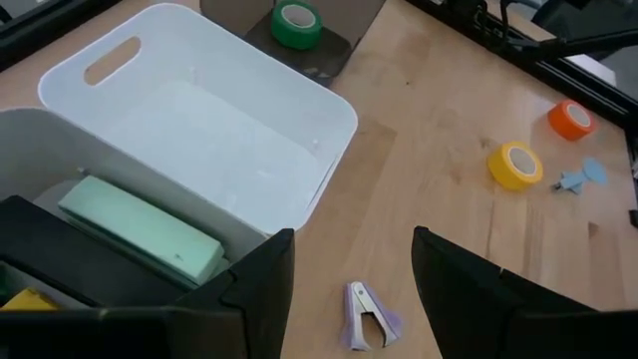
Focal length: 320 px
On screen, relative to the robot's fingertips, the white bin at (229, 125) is higher.
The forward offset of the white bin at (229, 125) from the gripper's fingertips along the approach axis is 223mm.
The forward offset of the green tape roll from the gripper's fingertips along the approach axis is 328mm.
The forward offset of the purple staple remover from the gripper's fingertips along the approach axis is 121mm.
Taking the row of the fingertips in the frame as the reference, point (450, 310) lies below it.
